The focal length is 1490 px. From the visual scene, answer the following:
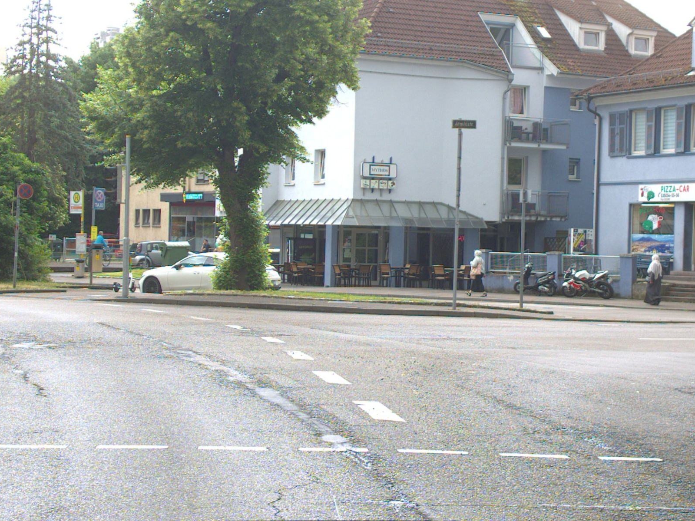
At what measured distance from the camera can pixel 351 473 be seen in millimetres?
9521

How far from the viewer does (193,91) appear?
38.2 m

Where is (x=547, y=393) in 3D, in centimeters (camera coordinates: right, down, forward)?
(207, 137, 1544)

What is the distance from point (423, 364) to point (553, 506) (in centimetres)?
975

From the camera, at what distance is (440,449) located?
10796 millimetres

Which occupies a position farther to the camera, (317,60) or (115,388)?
(317,60)

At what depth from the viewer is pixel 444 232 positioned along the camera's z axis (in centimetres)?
6030

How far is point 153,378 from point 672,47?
5245 cm

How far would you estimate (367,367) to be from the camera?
17.5 meters

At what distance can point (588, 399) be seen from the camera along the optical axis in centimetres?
1491

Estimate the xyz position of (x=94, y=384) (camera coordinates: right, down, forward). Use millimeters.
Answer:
(-2519, 1228, 14831)

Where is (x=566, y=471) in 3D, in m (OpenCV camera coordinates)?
(1.46, 1.40, 9.95)

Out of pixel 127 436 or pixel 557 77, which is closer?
pixel 127 436

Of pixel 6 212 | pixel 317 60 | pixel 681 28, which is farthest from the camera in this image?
pixel 681 28

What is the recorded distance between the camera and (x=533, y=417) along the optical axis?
13.2 metres

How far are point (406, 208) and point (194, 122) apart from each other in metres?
19.9

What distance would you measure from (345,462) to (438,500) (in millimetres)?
1570

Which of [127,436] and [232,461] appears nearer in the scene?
[232,461]

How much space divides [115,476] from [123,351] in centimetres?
993

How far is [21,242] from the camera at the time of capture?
43.6m

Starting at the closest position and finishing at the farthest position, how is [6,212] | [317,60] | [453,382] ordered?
[453,382], [317,60], [6,212]

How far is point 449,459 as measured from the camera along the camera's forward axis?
10320 mm

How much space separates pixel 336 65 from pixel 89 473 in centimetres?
3023
